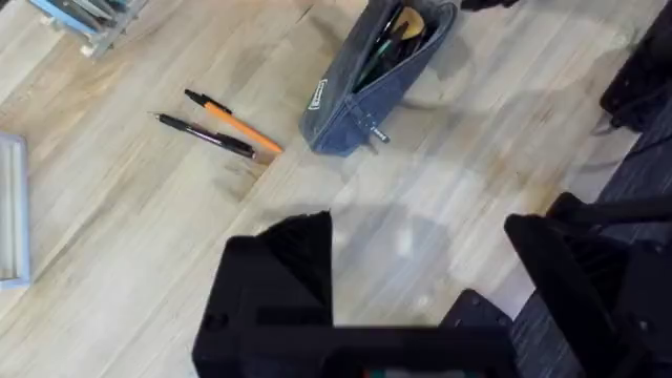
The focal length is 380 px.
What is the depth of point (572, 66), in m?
0.508
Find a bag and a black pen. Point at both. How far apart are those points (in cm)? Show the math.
Bag: at (366, 95), depth ≈ 40.4 cm
Black pen: at (205, 133), depth ≈ 48.2 cm
Difference across the image ≈ 19.9 cm
Depth difference = 48.2 - 40.4 = 7.8 cm
Total distance = √(difference across the image² + depth difference²) = √(19.9² + 7.8²) = 21.4 cm
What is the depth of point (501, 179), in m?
0.489
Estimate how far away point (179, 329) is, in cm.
46.0
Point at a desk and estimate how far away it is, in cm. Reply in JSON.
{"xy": [441, 200], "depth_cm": 48.5}
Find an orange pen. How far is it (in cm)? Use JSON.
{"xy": [236, 124], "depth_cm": 48.2}
